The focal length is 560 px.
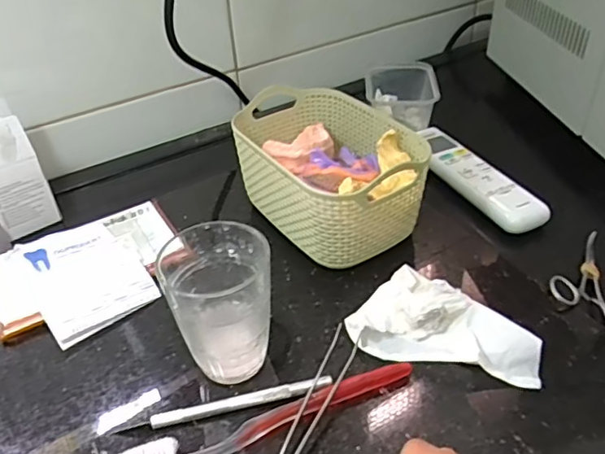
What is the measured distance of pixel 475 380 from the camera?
36.1 centimetres

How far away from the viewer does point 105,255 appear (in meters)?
0.455

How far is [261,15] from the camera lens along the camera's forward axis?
672 mm

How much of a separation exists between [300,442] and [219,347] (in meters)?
0.075

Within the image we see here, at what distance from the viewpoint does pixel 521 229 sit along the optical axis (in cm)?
49.7

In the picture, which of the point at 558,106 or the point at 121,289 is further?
the point at 558,106

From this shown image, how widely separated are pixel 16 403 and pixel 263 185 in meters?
0.241

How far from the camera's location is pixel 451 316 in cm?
39.5

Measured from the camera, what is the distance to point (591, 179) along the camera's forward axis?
0.559 meters

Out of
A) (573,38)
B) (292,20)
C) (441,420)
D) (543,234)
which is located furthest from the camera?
(292,20)

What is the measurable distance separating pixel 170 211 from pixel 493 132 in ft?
1.465

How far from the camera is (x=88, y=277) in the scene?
434 millimetres

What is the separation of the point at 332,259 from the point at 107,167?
0.320 metres

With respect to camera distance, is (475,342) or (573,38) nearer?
(475,342)

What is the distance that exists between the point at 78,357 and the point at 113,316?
0.127 feet

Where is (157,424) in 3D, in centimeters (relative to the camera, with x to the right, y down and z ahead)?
(-9.0, 12.2, 34.4)

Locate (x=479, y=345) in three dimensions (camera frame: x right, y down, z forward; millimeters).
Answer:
(120, 80, 375)

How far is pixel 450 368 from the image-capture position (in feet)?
1.210

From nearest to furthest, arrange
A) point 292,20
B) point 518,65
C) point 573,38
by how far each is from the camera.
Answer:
point 573,38, point 518,65, point 292,20

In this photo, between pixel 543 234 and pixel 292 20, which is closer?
pixel 543 234

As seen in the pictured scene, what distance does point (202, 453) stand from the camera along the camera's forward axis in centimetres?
33.2

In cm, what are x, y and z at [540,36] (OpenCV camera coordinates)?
(26.4, -21.2, 61.6)

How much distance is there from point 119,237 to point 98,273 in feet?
0.147
